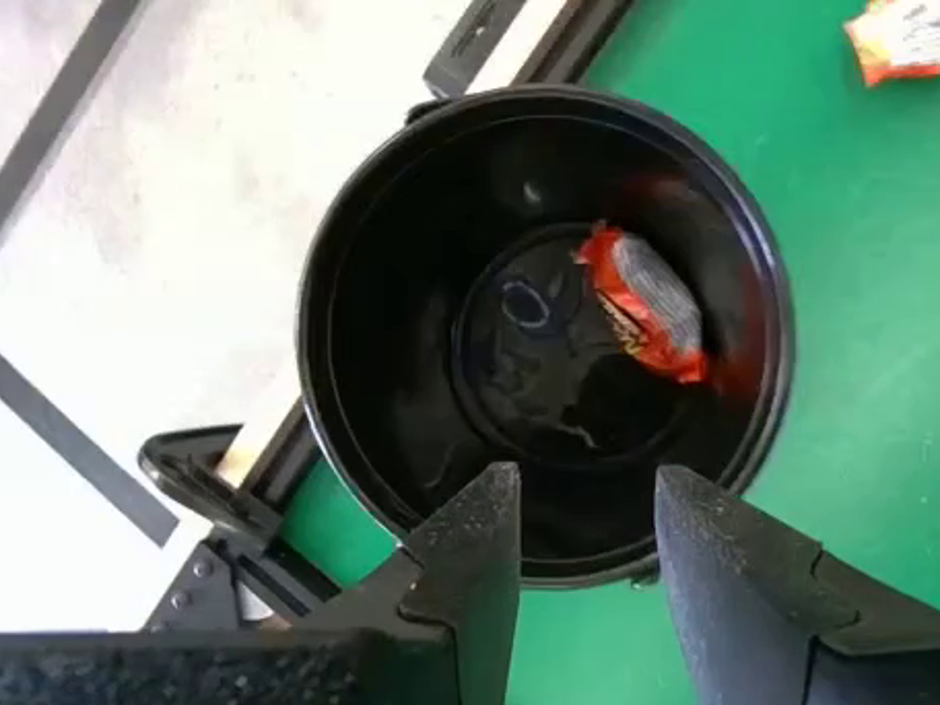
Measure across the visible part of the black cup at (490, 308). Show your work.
Physical size ≈ 14.7 cm
Opposite edges: (314, 242), (777, 416)
Size in pixels = √((777 − 314)² + (416 − 242)²) = 495 px
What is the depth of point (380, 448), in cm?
22.7
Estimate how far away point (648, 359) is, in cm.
27.9
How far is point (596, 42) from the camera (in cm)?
29.9
